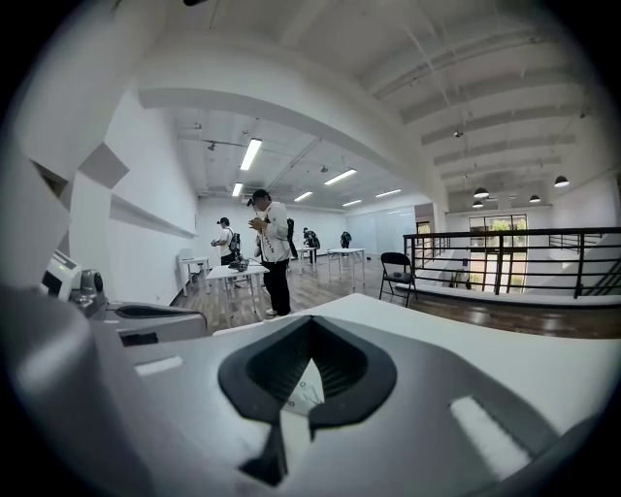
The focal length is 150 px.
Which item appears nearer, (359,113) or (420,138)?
(359,113)

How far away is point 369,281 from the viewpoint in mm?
3128

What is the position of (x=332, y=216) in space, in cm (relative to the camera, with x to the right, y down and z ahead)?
(75.2, -113.5, 575.1)

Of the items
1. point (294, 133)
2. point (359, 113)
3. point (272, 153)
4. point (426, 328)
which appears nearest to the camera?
point (426, 328)

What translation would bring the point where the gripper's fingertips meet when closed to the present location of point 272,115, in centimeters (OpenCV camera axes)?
(-34.6, -116.6, 87.3)

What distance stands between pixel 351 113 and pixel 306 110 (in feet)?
2.514

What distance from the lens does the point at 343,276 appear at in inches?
146.47

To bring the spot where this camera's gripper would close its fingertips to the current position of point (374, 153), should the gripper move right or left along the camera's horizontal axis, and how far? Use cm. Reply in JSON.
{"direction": "right", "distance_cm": 80.9}

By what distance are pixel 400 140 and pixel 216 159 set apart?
417.7 centimetres

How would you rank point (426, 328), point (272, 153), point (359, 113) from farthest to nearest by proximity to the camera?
1. point (272, 153)
2. point (359, 113)
3. point (426, 328)

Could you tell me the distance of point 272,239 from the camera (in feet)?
5.193

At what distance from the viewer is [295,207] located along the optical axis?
5817 mm

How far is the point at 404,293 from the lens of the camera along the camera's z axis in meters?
2.130

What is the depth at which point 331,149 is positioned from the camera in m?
3.386

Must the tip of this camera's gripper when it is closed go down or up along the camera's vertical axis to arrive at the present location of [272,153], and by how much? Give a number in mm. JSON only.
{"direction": "up", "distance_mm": 2361}

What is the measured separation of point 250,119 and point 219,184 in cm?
319.4

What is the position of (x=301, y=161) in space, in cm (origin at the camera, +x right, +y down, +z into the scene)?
(-35.1, -240.4, 385.9)

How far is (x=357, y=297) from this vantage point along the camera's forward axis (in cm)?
59.9

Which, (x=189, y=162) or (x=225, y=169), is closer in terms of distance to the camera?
(x=189, y=162)

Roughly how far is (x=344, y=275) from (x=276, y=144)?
363.5cm

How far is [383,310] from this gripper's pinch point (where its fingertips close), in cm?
47.5

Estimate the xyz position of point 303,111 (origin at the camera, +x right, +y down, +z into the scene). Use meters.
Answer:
(-0.091, -1.180, 1.018)

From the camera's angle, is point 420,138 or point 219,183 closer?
point 420,138

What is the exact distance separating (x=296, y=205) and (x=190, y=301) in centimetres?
478.6

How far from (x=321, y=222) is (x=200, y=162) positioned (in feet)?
14.579

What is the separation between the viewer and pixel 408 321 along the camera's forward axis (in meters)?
0.369

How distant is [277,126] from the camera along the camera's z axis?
2.341m
